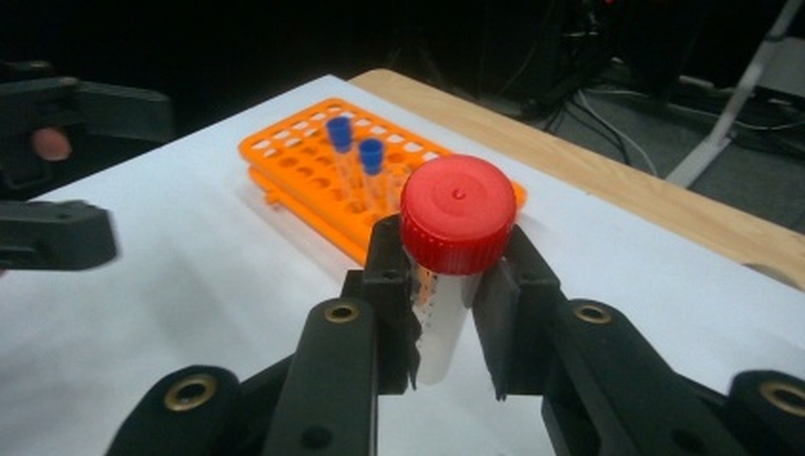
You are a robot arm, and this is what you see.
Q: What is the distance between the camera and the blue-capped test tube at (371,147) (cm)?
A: It's roughly 25.3 cm from the lens.
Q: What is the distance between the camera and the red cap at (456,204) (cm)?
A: It's roughly 6.5 cm from the lens.
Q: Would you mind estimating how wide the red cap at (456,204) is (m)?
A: I'd say 0.018 m.
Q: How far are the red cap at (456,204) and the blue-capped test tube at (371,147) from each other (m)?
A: I'd say 0.195 m.
